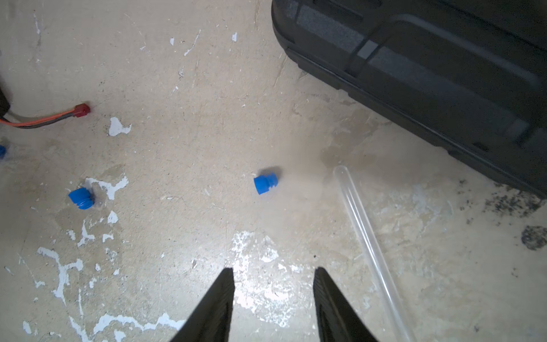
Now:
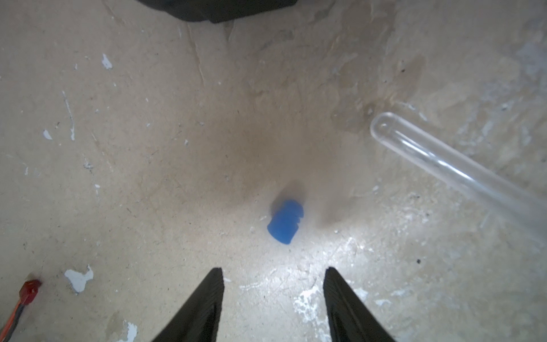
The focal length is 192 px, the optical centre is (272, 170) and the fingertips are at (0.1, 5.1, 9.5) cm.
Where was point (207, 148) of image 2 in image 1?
[252, 117]
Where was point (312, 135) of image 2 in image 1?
[306, 152]
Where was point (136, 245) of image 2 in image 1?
[171, 135]
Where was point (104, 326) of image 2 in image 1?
[107, 167]
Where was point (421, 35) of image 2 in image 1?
[381, 146]
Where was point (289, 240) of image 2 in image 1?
[260, 193]
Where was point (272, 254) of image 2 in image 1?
[243, 197]
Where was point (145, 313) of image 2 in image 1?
[141, 178]
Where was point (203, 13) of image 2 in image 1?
[297, 59]
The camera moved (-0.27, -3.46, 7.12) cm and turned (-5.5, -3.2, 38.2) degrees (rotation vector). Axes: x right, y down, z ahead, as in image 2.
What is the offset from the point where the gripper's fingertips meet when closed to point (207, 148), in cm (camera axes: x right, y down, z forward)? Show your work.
In image 1: (252, 117)
Lens distortion: small
With the camera's turn undone = (252, 117) rotated by (5.5, 3.2, -38.2) degrees = (227, 120)
Shift in y = 120 − 148 = -28 px
Pixels from centre = 120 − 170 = -50 px
Depth = (focal length × move down − pixels from centre × move ahead) / shift = (192 × (-3.46) − (-50) × 7.12) / (-28) = (-664.32 − (-356)) / (-28) = -308.32 / (-28) = 11.0 cm
Right of the camera = (x − centre x) × depth / focal length = (207 − 272) × 11.0 / 192 = -3.7 cm
Down from the camera = (y − centre y) × depth / focal length = (148 − 170) × 11.0 / 192 = -1.3 cm
Offset = (right, down, depth) − fingertips = (-3.7, -1.3, 11.0) − (0.1, 5.1, 9.5) = (-3.8, -6.4, 1.5) cm
Between the fingers? no
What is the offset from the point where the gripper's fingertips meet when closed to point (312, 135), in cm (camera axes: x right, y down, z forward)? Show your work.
In image 1: (306, 152)
Lens distortion: small, but non-square pixels can throw off triangulation
Estimated depth ≈ 10.7 cm
Right of the camera ≈ 2.3 cm
Down from the camera ≈ -1.8 cm
Offset = (right, down, depth) − fingertips = (2.3, -1.8, 10.7) − (0.1, 5.1, 9.5) = (2.2, -6.9, 1.2) cm
Between the fingers? no
